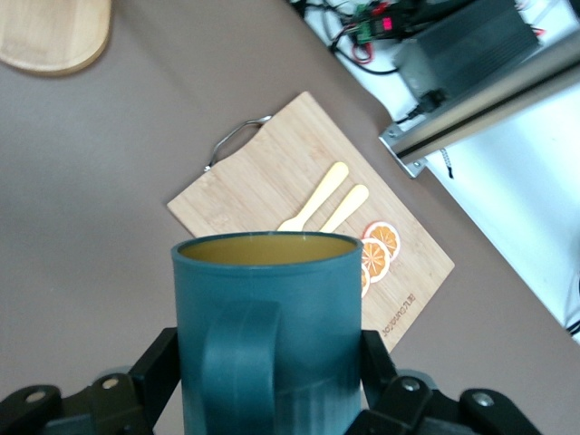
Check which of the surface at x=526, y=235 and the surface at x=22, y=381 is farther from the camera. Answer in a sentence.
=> For the surface at x=526, y=235 versus the surface at x=22, y=381, the deeper object is the surface at x=526, y=235.
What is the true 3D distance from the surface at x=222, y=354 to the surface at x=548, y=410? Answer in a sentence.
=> The segment joining the surface at x=222, y=354 and the surface at x=548, y=410 has a length of 669 millimeters.
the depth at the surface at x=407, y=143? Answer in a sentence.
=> Relative to the camera, the surface at x=407, y=143 sits at a depth of 482 millimeters.
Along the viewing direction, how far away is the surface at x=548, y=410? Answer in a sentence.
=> The surface at x=548, y=410 is at a depth of 547 millimeters.
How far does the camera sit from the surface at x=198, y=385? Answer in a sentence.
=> The distance from the camera to the surface at x=198, y=385 is 121 millimeters.
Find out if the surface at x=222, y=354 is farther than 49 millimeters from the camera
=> yes
